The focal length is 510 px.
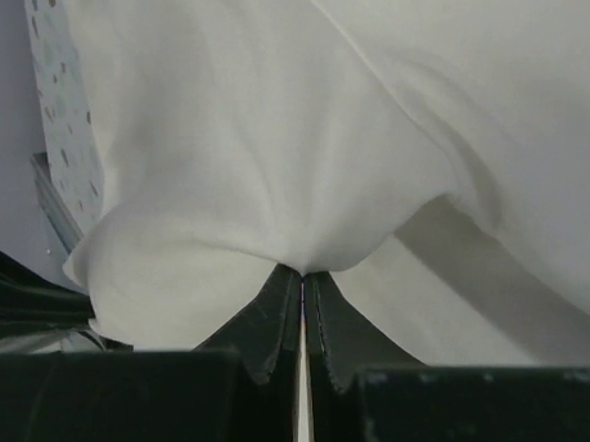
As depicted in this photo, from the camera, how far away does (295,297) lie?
0.110 meters

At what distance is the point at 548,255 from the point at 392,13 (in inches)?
3.01

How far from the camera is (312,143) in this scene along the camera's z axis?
157 millimetres

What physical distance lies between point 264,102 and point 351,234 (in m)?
0.061

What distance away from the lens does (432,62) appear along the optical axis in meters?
0.133

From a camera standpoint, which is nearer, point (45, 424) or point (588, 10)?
point (45, 424)

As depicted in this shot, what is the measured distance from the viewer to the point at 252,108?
0.179 meters

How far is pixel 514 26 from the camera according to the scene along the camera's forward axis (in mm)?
112

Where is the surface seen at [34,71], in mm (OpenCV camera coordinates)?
(-262, -151, 507)

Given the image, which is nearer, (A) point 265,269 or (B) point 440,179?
(B) point 440,179

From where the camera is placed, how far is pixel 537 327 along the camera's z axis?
0.134m

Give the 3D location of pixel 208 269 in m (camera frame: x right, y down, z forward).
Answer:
(-0.032, 0.018, 0.187)

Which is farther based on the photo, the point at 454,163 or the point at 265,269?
the point at 265,269

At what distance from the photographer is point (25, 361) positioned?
3.4 centimetres

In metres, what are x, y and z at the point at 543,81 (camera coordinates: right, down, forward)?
(0.056, -0.032, 0.111)

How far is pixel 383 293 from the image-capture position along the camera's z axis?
0.180m

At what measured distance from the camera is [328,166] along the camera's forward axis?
0.494ft

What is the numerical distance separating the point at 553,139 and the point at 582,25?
0.025 m

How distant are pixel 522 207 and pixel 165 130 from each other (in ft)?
0.538

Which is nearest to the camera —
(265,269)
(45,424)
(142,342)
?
(45,424)

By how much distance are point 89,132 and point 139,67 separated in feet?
0.547

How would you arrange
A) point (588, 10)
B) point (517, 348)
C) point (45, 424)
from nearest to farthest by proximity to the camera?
point (45, 424)
point (588, 10)
point (517, 348)

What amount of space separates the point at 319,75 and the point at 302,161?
0.089ft
